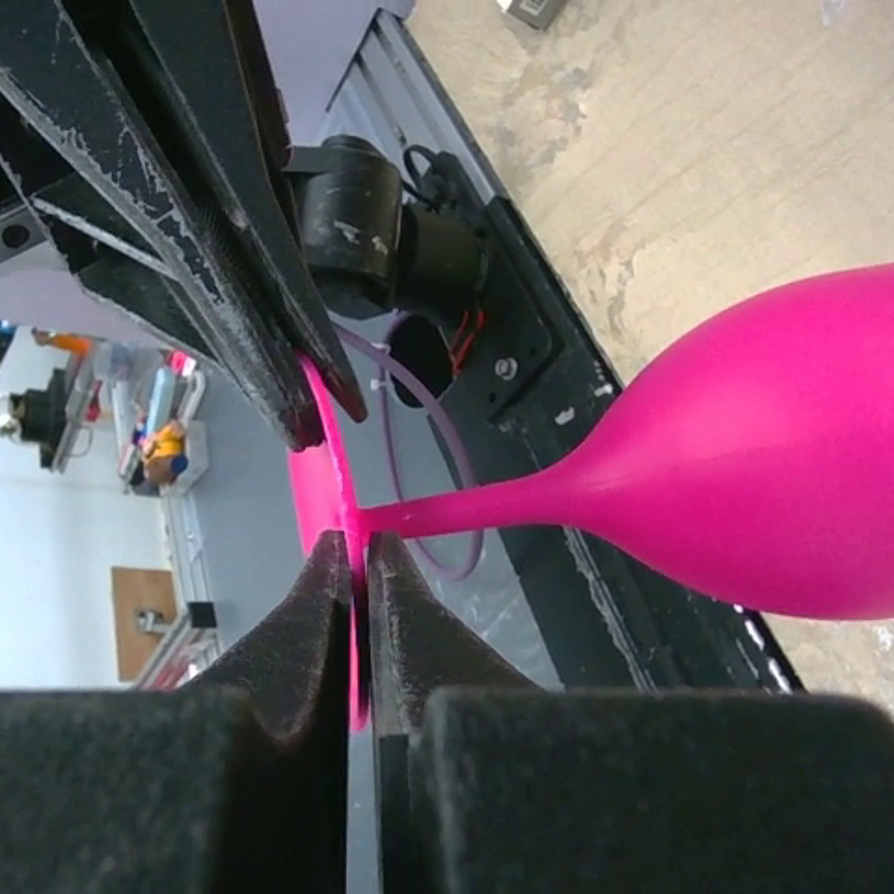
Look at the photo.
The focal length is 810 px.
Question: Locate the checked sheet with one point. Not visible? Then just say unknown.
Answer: unknown

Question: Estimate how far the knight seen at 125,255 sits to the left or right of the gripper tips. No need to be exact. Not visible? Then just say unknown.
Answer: unknown

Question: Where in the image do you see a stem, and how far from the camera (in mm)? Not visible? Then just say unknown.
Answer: 479,507, 161 millimetres

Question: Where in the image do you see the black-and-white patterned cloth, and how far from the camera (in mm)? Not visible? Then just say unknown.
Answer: unknown

